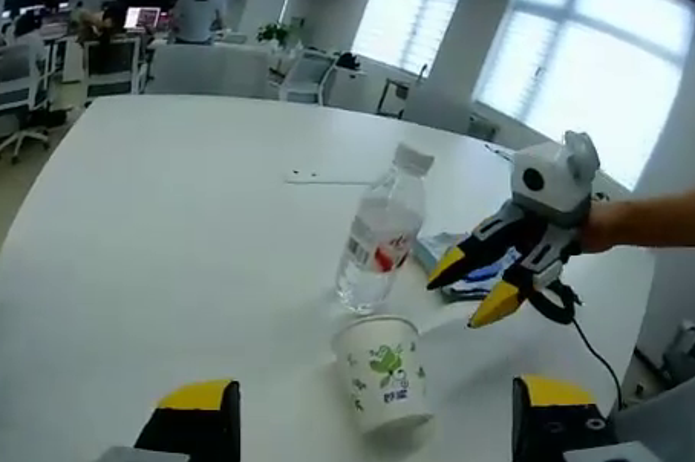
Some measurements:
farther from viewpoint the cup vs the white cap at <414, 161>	the white cap
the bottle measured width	55 millimeters
